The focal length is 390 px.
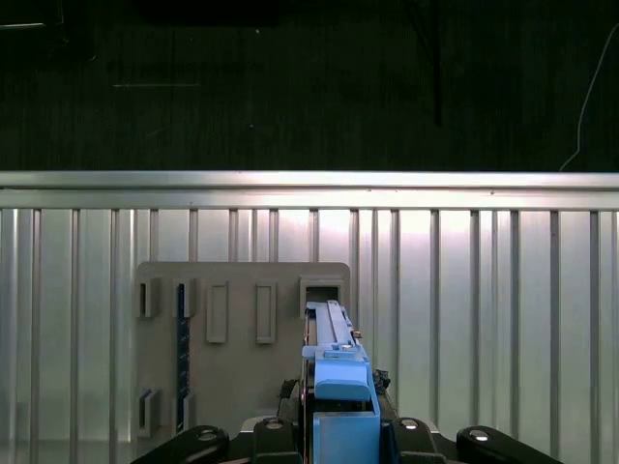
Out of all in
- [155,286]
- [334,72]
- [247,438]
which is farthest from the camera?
[334,72]

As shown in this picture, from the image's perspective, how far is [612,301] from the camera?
1.229ft

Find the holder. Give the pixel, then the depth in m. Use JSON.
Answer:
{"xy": [242, 333], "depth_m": 0.368}

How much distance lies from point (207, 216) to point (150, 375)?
0.540 feet

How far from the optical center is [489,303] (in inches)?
14.86

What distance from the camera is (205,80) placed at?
1.191 metres

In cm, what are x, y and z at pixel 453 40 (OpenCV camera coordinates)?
(45.7, -62.1, 119.6)

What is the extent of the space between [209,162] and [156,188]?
838 millimetres

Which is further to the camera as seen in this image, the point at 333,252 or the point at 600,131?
the point at 600,131

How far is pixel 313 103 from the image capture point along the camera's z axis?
3.896 ft

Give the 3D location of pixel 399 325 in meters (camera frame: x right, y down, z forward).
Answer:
(0.090, 0.087, 0.377)

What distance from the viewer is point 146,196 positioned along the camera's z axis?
0.378m

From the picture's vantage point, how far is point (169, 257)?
0.377 m

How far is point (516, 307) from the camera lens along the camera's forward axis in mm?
377

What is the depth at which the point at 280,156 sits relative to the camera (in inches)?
46.47

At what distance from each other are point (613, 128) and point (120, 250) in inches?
57.39

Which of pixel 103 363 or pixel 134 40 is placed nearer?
pixel 103 363

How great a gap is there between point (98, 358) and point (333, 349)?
0.308 meters
